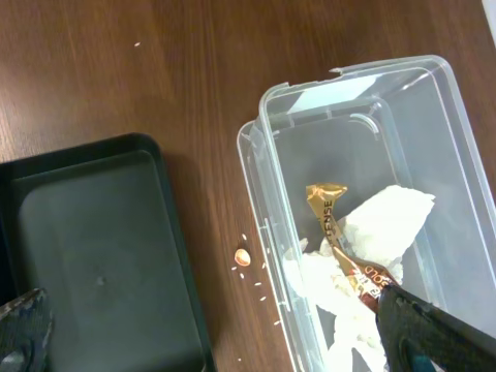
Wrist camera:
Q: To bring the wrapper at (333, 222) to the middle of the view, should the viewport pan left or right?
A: right
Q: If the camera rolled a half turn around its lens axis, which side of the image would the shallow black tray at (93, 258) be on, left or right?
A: right
